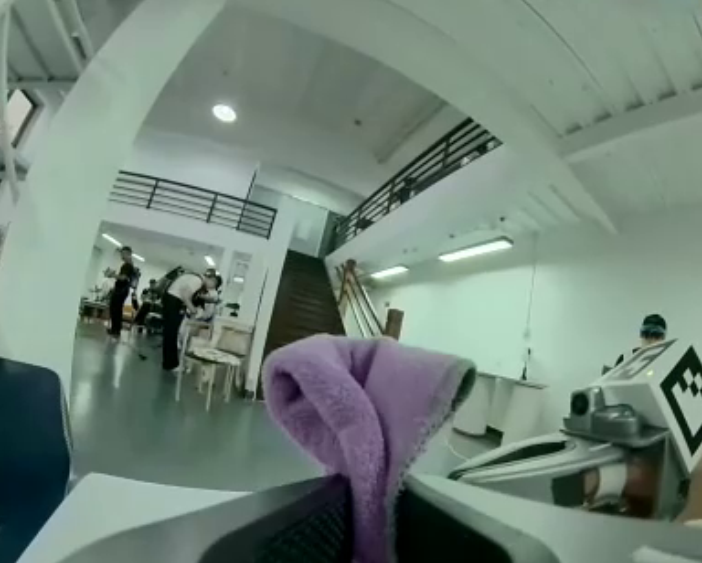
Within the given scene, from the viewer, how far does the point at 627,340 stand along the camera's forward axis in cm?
183.3

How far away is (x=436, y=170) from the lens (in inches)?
142.62

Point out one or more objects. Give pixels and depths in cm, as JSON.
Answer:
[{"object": "cloth", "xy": [366, 441], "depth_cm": 8.6}]

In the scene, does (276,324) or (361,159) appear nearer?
(276,324)

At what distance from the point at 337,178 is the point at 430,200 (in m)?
3.500

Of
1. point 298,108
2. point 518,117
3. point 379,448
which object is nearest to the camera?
point 379,448

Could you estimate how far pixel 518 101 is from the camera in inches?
60.22

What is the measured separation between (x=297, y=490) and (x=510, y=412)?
2998 mm

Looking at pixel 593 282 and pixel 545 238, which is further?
pixel 545 238

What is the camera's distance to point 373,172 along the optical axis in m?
6.240

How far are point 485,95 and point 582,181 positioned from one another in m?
1.173

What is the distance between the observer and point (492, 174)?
231.2cm

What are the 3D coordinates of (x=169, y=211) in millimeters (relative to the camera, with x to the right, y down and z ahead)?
(-3583, -1501, 5046)

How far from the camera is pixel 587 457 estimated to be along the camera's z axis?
0.114m

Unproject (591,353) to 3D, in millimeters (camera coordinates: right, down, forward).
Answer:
(2383, 619, 2099)

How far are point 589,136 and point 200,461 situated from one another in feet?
10.531

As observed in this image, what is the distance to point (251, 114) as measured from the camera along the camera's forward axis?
5062 mm

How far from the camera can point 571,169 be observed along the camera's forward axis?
1.750m
